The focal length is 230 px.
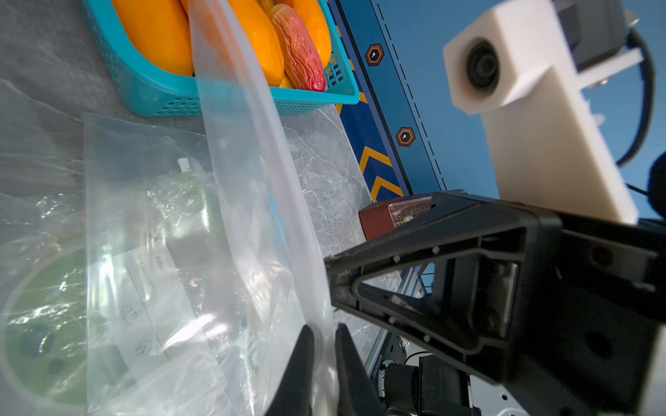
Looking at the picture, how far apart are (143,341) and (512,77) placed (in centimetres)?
28.1

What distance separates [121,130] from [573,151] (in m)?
0.314

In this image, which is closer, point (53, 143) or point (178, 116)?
point (53, 143)

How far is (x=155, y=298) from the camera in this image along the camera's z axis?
0.203 meters

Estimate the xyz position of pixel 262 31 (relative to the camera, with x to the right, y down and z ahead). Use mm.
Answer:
(-63, -162, 234)

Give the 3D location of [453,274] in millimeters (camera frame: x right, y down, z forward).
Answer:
(59, 30, 107)

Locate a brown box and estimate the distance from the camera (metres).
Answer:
(375, 222), 0.494 metres

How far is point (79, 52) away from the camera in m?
0.208

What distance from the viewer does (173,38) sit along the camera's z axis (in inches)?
8.68

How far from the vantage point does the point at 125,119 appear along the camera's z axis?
8.74 inches

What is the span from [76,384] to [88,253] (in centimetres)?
8.3

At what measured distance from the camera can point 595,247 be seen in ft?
0.257

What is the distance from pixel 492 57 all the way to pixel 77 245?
27.9 centimetres

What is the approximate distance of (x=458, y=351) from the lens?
0.308ft

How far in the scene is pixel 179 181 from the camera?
0.244 m

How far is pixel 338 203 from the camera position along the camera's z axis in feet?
1.517

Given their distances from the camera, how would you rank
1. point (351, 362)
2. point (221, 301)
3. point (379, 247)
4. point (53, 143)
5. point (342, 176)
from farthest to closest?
1. point (342, 176)
2. point (221, 301)
3. point (53, 143)
4. point (379, 247)
5. point (351, 362)

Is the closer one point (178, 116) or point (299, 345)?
point (299, 345)
